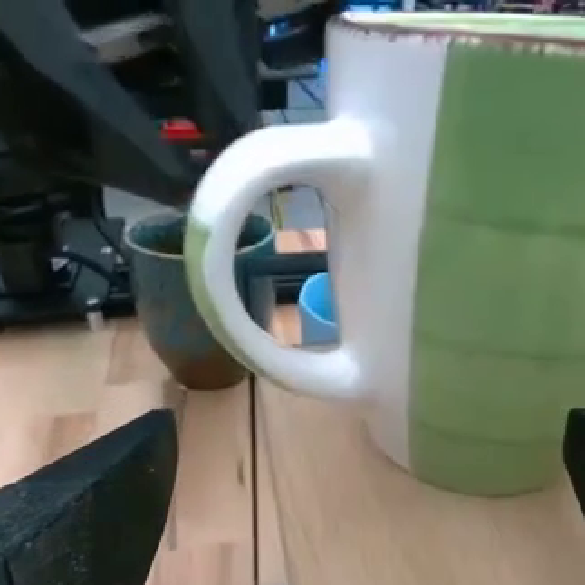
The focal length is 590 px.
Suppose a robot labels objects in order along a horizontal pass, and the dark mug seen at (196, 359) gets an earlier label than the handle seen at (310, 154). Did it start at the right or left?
left
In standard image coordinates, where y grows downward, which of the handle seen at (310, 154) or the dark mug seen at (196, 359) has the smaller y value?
the handle
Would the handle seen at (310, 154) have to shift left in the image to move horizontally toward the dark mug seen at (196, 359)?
yes
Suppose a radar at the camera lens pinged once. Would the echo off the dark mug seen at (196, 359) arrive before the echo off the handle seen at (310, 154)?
no
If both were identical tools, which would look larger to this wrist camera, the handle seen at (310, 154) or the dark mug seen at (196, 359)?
the handle
